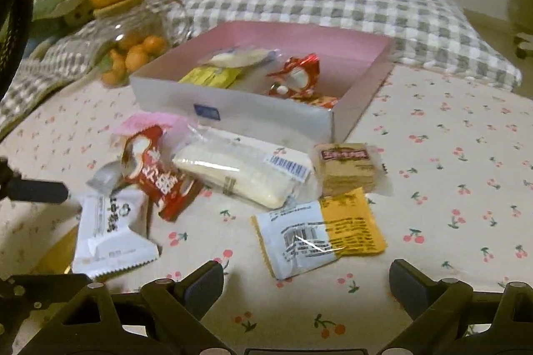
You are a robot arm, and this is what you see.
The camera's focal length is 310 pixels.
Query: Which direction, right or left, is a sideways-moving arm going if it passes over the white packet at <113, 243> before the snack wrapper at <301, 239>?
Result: right
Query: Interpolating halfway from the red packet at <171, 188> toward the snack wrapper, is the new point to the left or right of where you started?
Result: right
